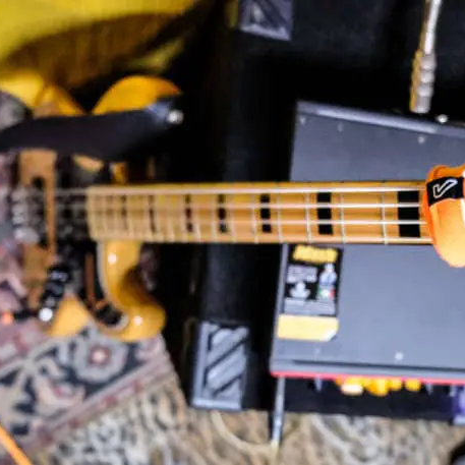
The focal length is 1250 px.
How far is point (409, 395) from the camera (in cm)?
99.7
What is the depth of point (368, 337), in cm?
94.0
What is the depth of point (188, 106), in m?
0.981
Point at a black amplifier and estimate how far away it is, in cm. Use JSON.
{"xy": [388, 288], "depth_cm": 93.3}
